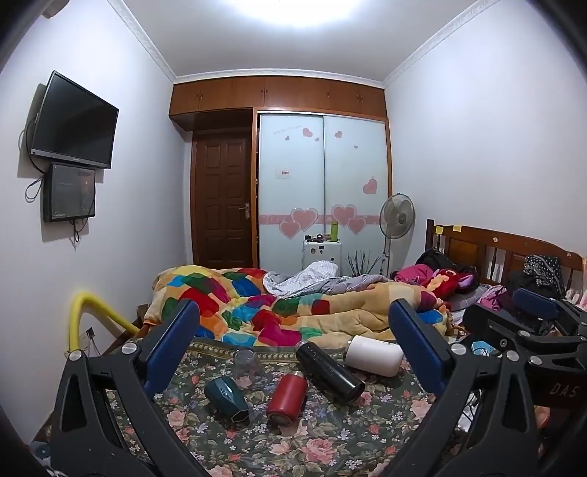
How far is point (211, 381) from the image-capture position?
36.0 centimetres

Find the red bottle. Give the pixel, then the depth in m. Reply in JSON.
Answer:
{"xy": [287, 396], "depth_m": 0.345}

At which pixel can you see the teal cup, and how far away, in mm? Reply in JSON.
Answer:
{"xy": [226, 400], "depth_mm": 327}

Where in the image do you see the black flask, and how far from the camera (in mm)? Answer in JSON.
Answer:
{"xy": [330, 371], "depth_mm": 411}

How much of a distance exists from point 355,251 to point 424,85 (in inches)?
74.00

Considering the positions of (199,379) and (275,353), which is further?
(275,353)

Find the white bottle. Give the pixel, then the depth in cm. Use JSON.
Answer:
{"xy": [374, 354], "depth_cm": 43.6}

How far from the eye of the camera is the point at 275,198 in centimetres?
230.2

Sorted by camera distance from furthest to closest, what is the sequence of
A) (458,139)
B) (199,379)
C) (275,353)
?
(458,139)
(275,353)
(199,379)

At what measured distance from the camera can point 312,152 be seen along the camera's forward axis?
2.27m

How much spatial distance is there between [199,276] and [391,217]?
1617 mm

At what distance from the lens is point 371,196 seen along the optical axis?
2.38 m

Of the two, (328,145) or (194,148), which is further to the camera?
(194,148)

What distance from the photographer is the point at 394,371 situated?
404 mm

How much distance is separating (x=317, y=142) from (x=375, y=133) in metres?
0.71

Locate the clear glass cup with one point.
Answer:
[247, 363]

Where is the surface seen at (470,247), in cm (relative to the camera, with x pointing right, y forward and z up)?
(117.5, 116.1, -7.0)

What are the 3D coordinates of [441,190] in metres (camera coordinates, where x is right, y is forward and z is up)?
(1.195, 1.516, 0.375)

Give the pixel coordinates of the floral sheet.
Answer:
(330,433)

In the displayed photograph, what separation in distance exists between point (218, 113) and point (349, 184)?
167.4 centimetres

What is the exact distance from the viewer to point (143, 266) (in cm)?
169.4

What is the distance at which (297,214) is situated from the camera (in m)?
2.34

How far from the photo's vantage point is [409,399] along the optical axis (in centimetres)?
34.6
